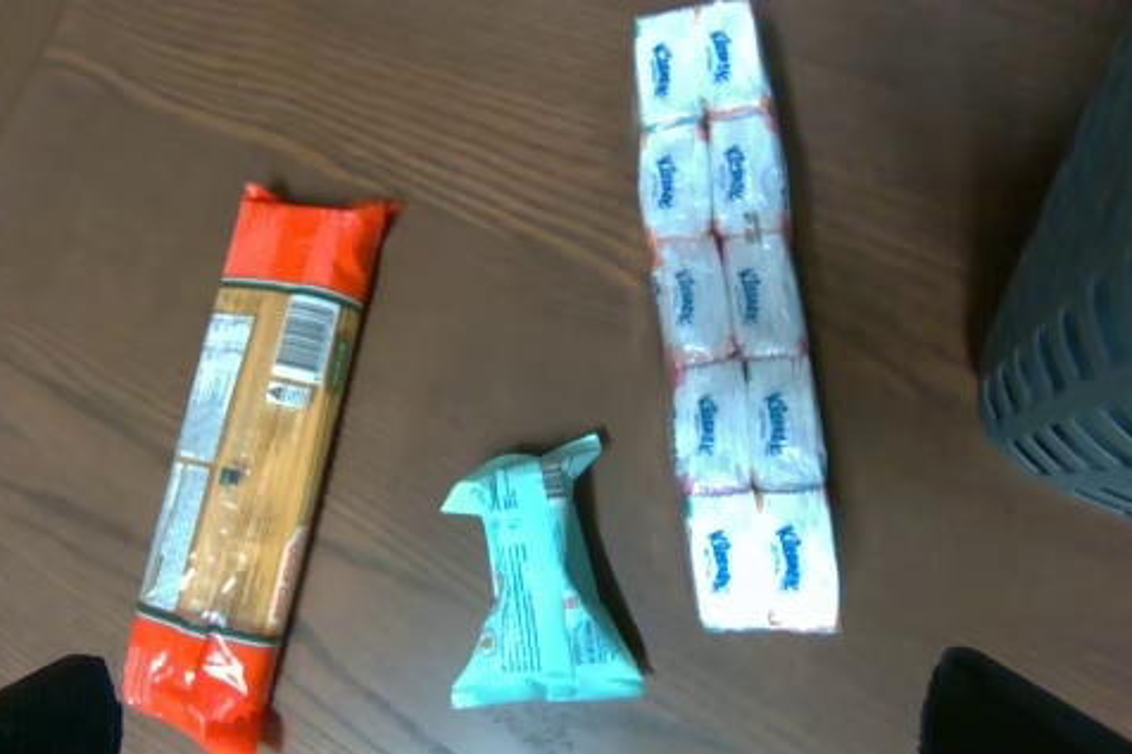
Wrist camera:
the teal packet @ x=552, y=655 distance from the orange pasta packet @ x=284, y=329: 21.2 centimetres
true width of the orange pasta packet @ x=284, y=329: 7.9 centimetres
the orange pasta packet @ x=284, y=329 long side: 27.7 centimetres
